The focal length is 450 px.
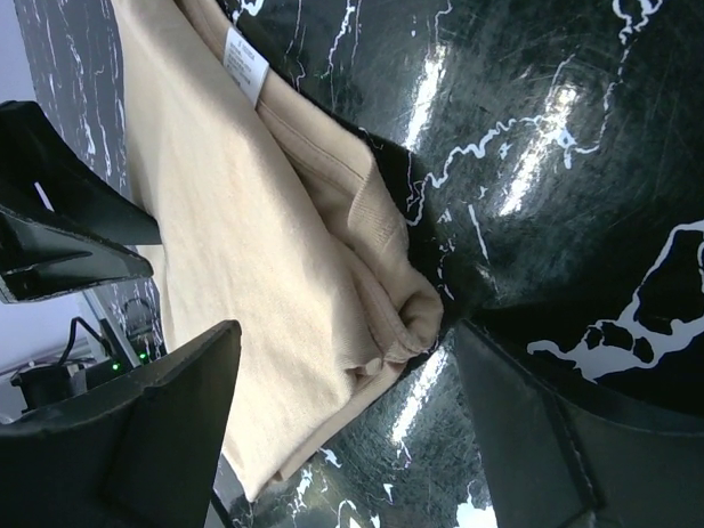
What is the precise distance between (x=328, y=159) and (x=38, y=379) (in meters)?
0.605

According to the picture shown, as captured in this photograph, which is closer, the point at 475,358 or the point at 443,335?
the point at 475,358

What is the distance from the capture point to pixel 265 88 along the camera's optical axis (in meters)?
0.194

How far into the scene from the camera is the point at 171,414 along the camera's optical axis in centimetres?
9.1

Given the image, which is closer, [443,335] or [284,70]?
[443,335]

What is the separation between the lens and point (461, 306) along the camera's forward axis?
15.0 cm

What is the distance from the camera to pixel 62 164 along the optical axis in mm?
288

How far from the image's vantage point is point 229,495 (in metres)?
0.454

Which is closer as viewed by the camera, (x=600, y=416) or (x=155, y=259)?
(x=600, y=416)

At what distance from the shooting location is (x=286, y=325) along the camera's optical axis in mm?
196

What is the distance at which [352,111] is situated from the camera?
16.2cm

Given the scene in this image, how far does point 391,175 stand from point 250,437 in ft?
0.549

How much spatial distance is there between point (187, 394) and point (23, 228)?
0.754 feet

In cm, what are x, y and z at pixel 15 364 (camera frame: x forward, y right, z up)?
(88.9, -67.7, -20.2)

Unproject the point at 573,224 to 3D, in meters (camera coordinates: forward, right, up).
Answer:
(0.114, 0.057, 0.010)

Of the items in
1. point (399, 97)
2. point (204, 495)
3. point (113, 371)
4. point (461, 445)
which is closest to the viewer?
point (204, 495)

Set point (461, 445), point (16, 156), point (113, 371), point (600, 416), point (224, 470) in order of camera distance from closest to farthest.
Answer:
point (600, 416) < point (461, 445) < point (16, 156) < point (224, 470) < point (113, 371)

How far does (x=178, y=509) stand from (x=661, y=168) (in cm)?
12.8

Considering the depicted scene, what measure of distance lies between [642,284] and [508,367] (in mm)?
39

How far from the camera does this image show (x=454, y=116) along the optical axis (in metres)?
0.131

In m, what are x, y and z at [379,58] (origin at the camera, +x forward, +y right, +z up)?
(0.146, 0.009, 0.067)

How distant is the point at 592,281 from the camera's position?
0.375 feet
